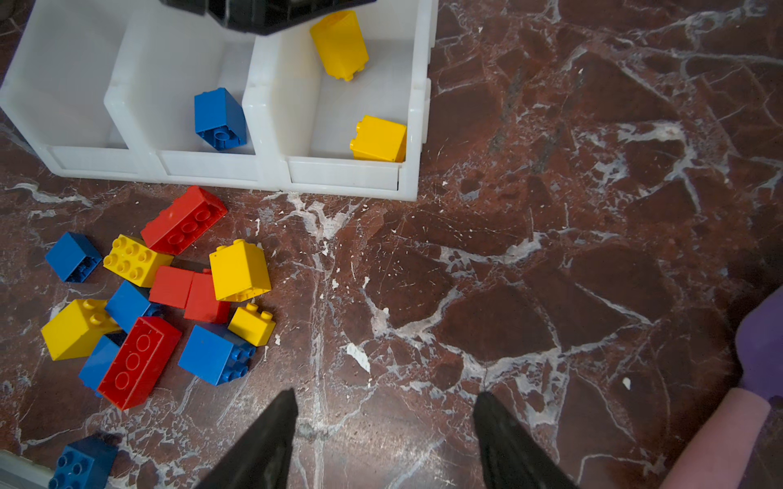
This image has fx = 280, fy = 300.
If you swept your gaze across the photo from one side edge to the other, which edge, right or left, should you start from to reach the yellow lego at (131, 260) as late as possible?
right
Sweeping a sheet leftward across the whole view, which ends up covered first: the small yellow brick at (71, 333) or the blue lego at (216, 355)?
the blue lego
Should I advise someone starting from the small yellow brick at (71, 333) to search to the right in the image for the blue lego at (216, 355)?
yes
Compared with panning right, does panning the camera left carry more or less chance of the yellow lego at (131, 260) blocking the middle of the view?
more
